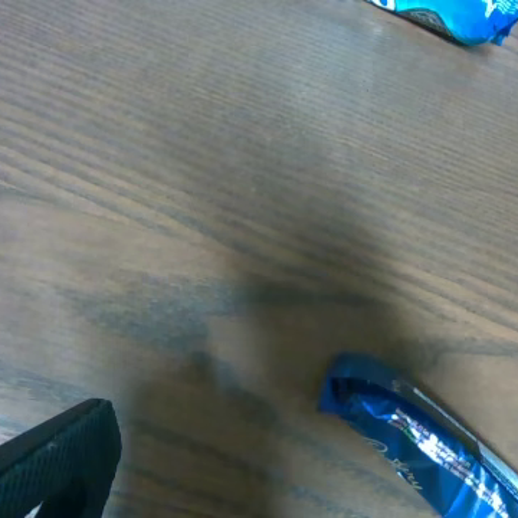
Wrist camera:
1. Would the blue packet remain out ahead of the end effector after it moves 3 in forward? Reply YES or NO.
NO
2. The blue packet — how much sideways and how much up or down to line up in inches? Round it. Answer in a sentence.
Shift it 2 in to the right and 3 in down.
